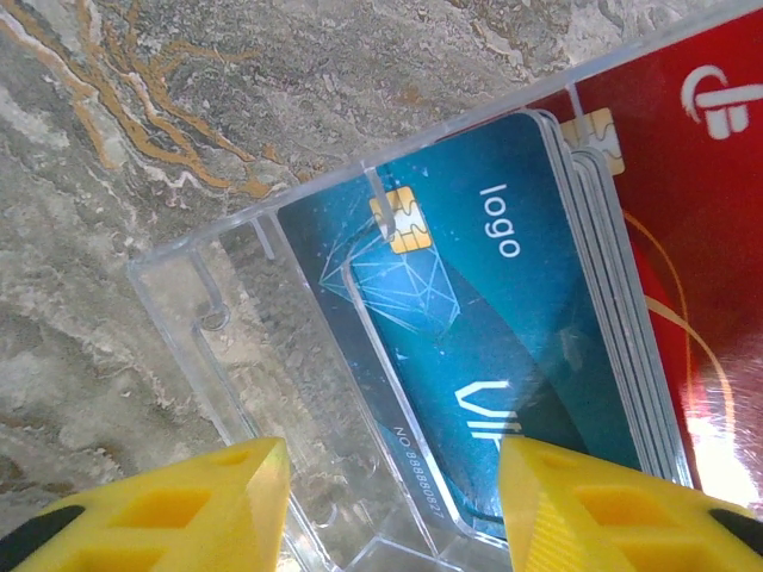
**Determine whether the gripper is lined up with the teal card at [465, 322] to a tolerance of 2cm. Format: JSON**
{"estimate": false}

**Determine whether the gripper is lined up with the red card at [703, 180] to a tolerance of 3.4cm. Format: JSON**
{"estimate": false}

